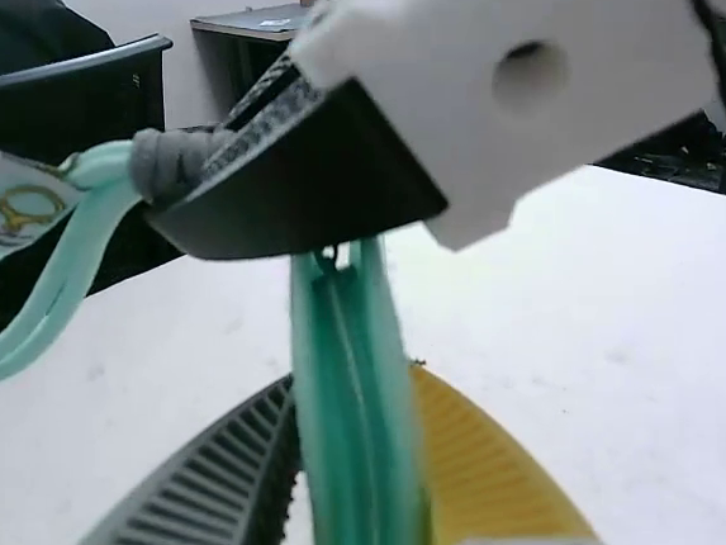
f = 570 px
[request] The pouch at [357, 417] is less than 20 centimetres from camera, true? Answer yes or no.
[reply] yes
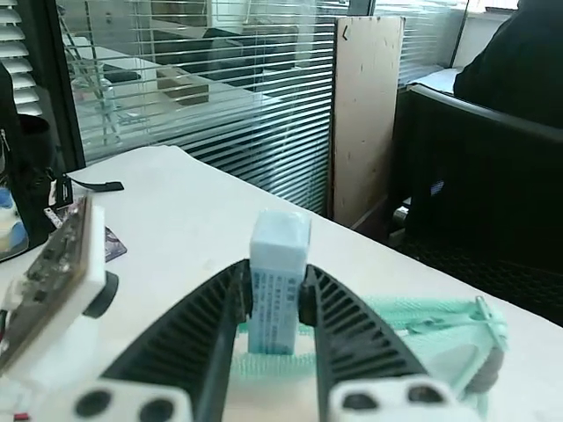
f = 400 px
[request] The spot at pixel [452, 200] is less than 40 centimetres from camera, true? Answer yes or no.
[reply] no
